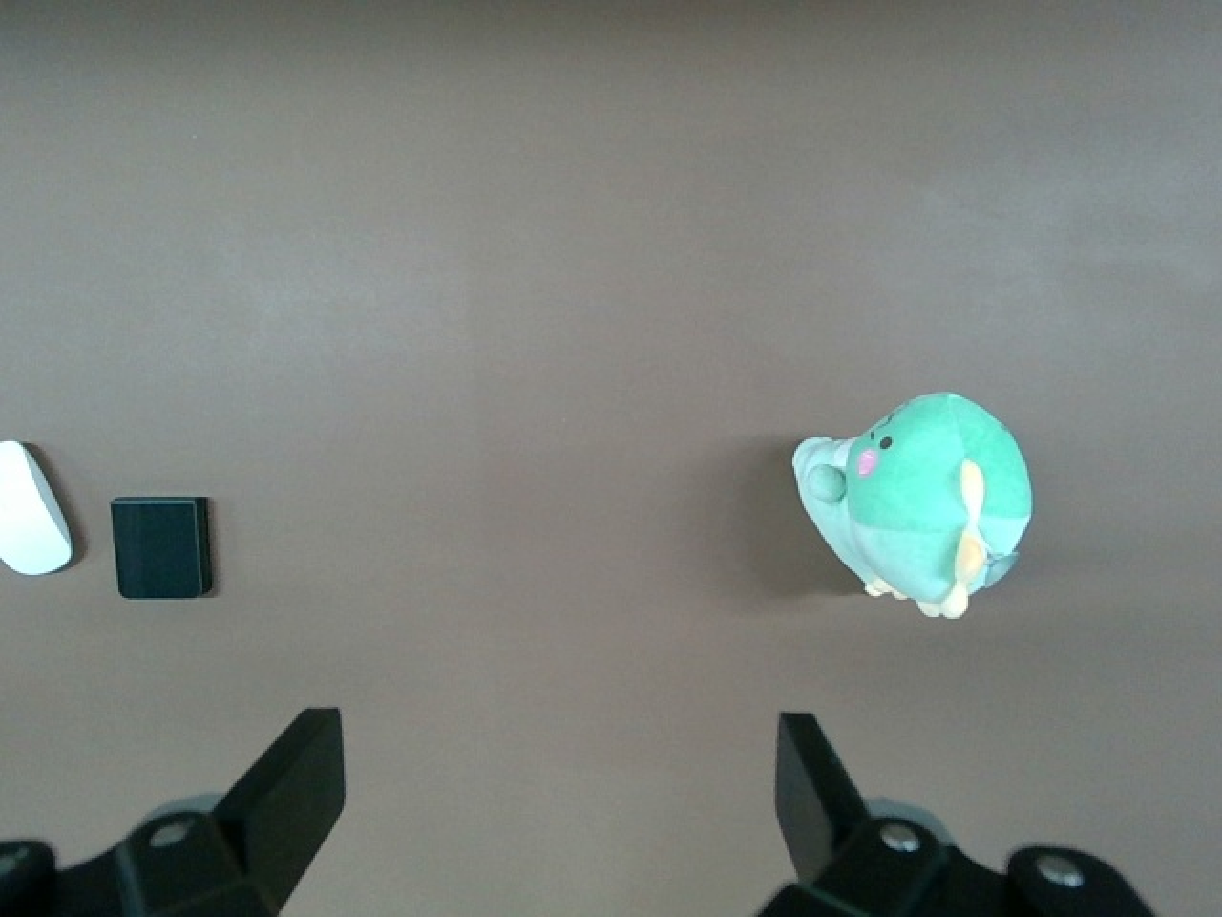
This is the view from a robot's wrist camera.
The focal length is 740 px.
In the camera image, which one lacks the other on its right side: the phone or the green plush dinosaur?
the green plush dinosaur
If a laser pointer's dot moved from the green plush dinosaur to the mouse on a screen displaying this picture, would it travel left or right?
left
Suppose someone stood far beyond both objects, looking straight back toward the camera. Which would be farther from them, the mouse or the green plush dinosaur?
the green plush dinosaur
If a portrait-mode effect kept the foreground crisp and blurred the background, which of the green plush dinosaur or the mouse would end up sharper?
the green plush dinosaur
